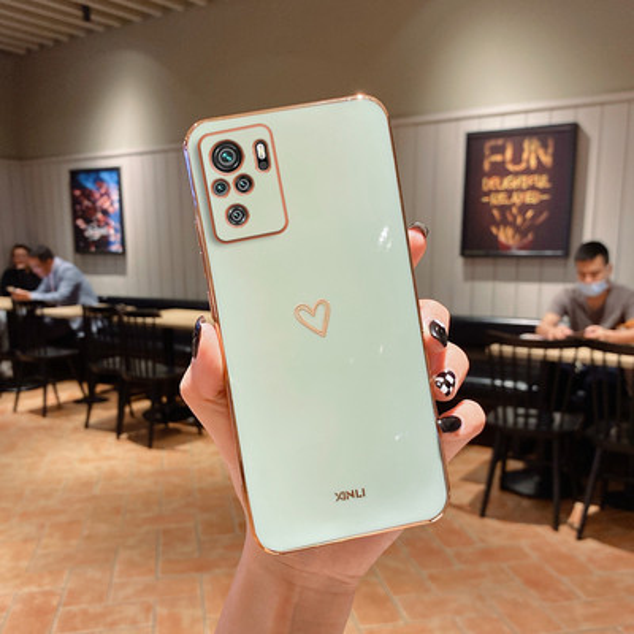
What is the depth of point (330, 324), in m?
0.235
